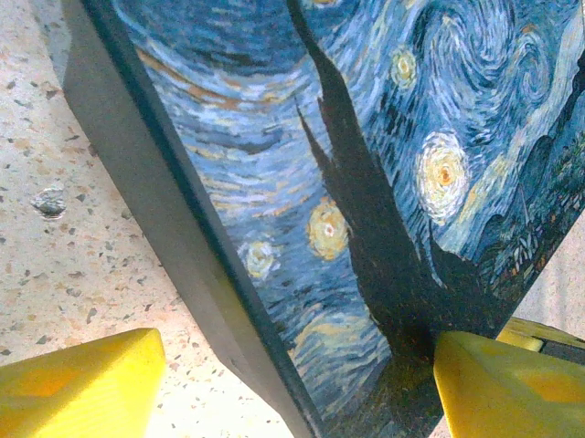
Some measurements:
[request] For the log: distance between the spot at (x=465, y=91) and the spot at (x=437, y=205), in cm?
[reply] My estimate is 3.2 cm.
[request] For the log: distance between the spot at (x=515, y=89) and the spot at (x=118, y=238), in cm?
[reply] My estimate is 13.5 cm.
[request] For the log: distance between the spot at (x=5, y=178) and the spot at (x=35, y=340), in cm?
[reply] My estimate is 4.8 cm.
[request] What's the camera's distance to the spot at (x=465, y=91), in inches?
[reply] The depth is 3.7 in.
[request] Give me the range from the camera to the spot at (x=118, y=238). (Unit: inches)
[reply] Maybe 4.6 in.
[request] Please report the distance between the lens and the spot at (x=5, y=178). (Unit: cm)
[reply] 9.8 cm or so.
